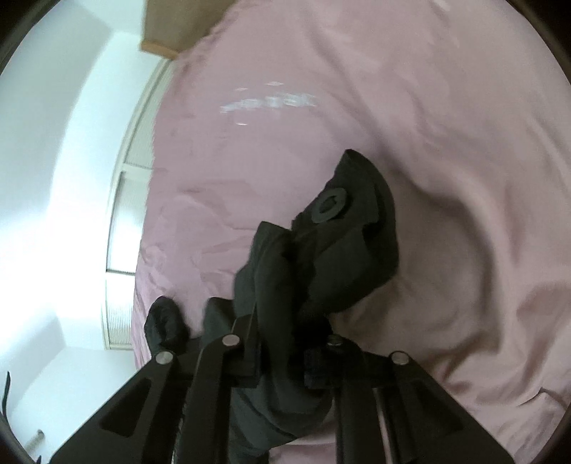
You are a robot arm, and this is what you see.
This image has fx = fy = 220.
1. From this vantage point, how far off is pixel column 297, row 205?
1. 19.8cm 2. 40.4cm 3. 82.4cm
1
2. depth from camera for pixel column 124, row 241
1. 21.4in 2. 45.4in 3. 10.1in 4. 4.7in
2
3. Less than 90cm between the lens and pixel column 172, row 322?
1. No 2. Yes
2
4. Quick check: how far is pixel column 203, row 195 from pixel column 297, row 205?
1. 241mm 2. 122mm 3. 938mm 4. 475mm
1
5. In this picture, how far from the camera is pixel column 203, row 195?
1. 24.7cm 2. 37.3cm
2
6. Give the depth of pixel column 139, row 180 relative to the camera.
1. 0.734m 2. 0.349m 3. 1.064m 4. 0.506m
3
